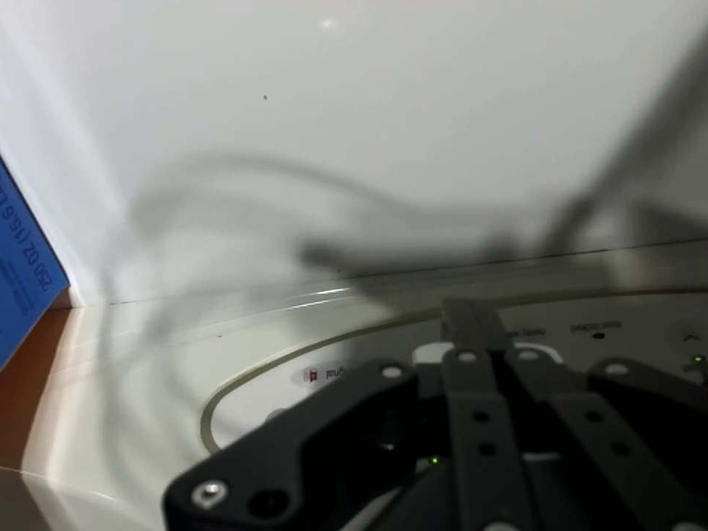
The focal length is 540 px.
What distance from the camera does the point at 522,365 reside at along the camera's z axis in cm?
12.2

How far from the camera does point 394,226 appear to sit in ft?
0.924

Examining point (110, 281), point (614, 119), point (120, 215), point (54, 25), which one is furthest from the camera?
point (110, 281)

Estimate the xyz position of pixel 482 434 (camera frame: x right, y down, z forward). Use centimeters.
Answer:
(2.2, 2.9, 9.2)

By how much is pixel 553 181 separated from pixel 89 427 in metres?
0.258

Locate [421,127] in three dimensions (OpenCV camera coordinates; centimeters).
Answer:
(3.2, -6.5, 25.3)

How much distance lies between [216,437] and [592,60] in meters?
0.243

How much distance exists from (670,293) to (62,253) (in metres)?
0.318

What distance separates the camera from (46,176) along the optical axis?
0.875ft

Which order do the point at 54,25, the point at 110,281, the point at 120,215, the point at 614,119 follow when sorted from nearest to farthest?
the point at 54,25, the point at 614,119, the point at 120,215, the point at 110,281

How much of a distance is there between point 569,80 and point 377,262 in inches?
5.07

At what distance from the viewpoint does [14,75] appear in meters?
0.241

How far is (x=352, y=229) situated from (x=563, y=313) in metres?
0.117

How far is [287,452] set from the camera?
95mm

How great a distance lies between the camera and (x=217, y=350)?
283mm

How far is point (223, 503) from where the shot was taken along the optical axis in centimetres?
8.4

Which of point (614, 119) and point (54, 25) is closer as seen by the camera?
point (54, 25)

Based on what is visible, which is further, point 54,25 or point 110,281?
point 110,281

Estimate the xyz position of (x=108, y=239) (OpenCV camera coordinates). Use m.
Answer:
(-0.127, -0.014, 0.286)

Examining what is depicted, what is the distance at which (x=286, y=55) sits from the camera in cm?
23.5

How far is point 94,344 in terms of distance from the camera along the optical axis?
29.2 centimetres

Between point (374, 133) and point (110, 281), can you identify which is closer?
point (374, 133)

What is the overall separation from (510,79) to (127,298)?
0.754 ft
